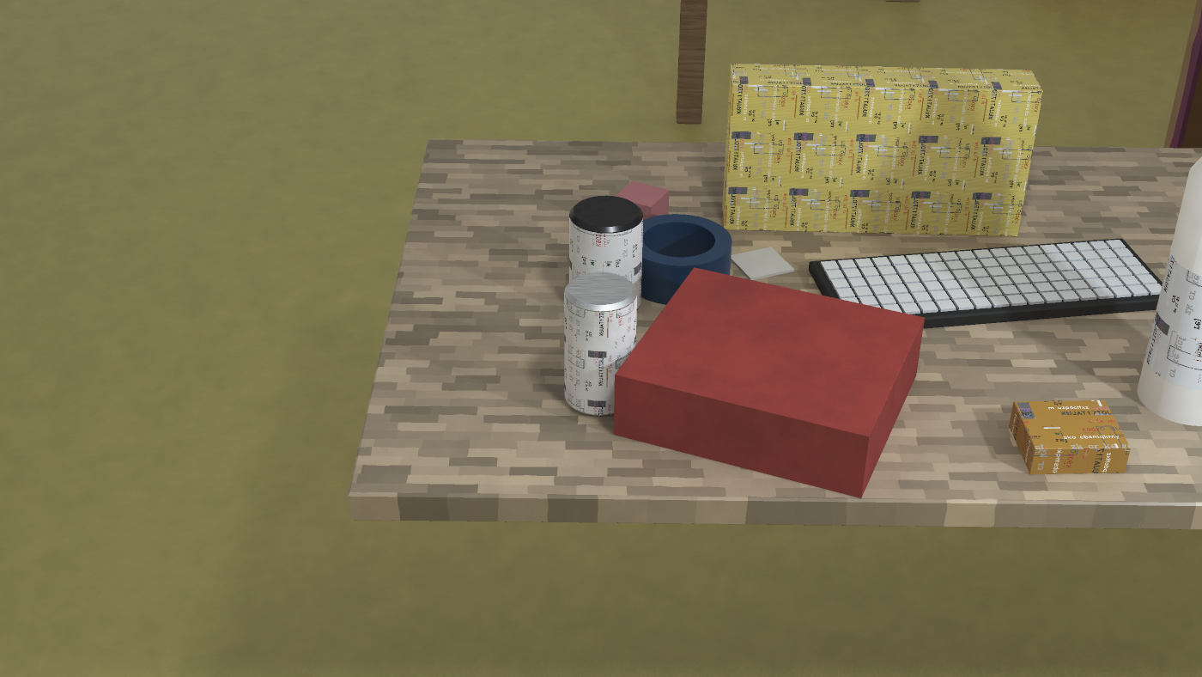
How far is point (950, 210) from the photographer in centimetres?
173.7

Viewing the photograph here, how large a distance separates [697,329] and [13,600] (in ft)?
4.150

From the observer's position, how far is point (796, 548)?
2.339 m

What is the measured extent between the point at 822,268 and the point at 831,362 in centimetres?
26.7

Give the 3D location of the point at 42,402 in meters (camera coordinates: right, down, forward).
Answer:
(-0.942, 0.108, 2.635)

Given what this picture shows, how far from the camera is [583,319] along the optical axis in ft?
4.581

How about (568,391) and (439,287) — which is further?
(439,287)

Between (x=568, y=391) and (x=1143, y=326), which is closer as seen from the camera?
(x=568, y=391)

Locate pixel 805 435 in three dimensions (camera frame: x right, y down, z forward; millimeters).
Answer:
(176, 83, 1345)

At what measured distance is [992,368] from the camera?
1.528m

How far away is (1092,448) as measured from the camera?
54.07 inches

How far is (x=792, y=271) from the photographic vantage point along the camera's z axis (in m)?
1.682

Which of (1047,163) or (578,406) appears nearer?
(578,406)

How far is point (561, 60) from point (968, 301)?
7.957 ft

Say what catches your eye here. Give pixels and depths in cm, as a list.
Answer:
- box [1069,437]: 138.5 cm

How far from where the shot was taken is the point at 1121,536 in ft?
7.774

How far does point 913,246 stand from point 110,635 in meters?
1.230

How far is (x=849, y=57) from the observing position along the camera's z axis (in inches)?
154.51
